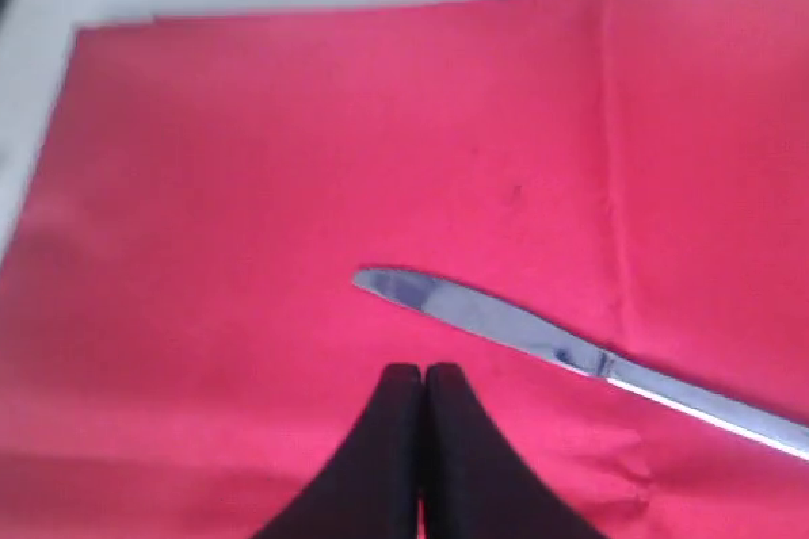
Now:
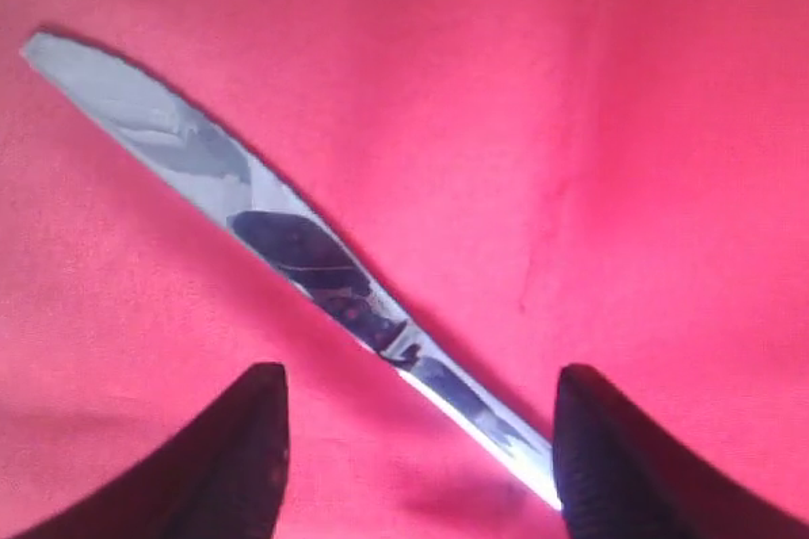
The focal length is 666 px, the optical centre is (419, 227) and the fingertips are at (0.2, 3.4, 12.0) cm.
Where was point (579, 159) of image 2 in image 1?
[626, 281]
